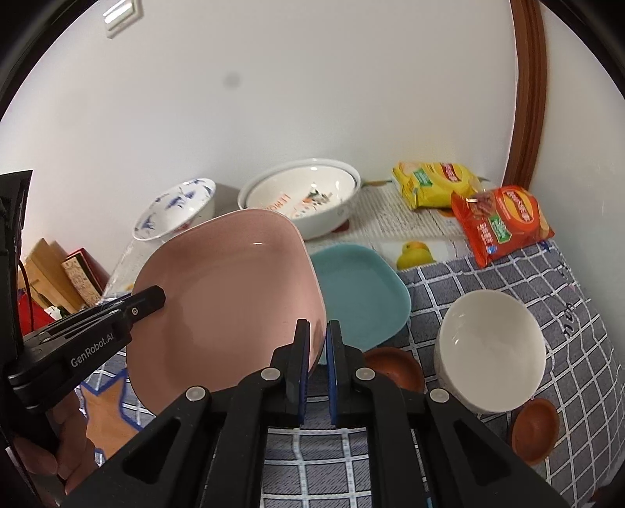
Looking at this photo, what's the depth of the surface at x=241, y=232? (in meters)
0.182 m
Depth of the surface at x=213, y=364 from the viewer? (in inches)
5.6 in
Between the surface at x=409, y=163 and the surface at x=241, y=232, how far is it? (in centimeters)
35.5 cm
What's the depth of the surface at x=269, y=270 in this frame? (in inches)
6.7 in
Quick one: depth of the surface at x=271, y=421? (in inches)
2.5 in
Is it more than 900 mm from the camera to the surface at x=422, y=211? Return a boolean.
False
